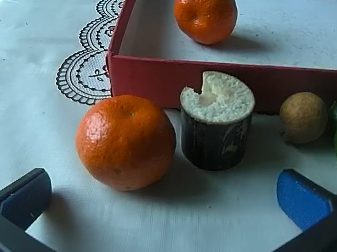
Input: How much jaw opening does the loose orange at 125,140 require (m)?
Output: Best guess: 0.041 m.
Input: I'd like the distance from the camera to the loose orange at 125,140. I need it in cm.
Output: Estimated at 13.5 cm.
